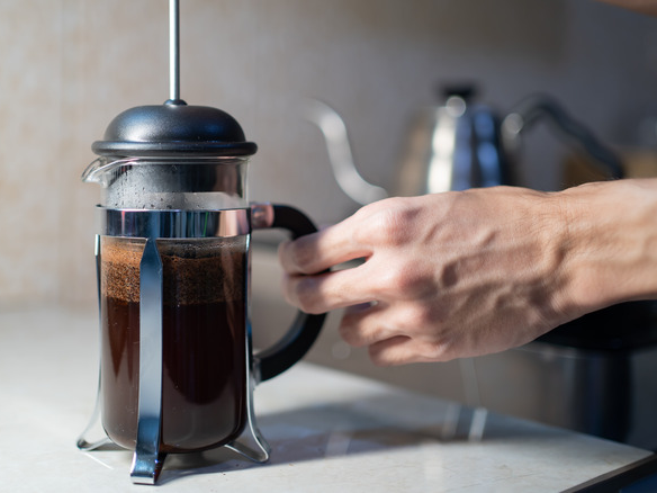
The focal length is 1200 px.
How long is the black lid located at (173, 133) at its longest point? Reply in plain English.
Along its longest axis, the black lid located at (173, 133) measures 3.5 inches.
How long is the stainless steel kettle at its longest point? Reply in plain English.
Along its longest axis, the stainless steel kettle measures 11.8 inches.
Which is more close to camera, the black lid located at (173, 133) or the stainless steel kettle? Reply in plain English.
Of the black lid located at (173, 133) and the stainless steel kettle, the camera is closer to the black lid.
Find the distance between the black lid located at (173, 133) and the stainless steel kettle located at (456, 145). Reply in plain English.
The black lid located at (173, 133) and the stainless steel kettle located at (456, 145) sit about 25.0 inches from each other.
